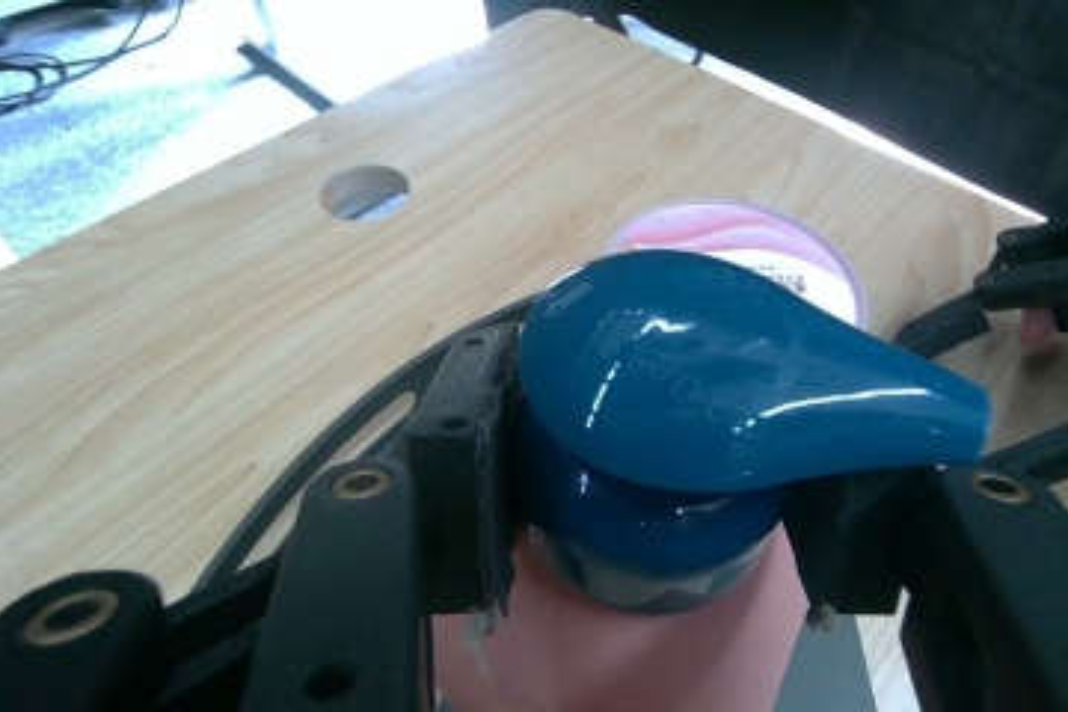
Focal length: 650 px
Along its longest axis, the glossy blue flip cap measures 5.7 cm.
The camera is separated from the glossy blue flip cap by 7.6 cm.
